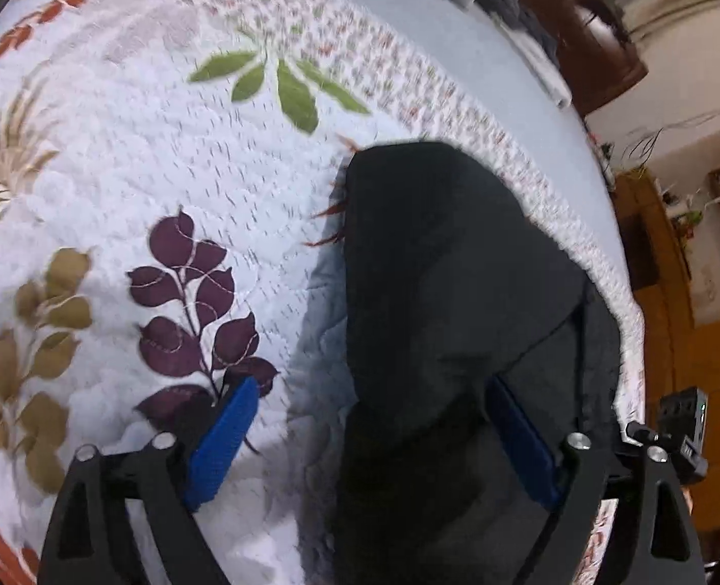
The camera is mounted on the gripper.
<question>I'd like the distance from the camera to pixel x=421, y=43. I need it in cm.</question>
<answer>30.8 cm</answer>
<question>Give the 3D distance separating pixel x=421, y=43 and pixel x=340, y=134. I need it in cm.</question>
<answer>26.6 cm</answer>
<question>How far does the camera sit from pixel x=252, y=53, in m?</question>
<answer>0.158 m</answer>
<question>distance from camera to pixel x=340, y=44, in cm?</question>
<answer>21.7 cm</answer>
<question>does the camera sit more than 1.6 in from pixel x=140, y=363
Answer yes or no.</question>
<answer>Yes</answer>
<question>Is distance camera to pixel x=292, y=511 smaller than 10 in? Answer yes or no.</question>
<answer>Yes</answer>
